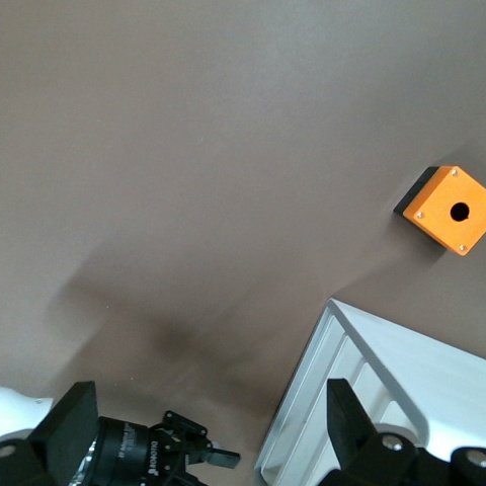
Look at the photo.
Prompt: How much do the fingers need to go left or right to get in line with the orange box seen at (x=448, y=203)?
Response: 24.8 cm right

Prompt: Is the orange box still farther away than 15 cm along the line the tool tip is pointing? Write 1 for yes and 0 for no.
Response: 1

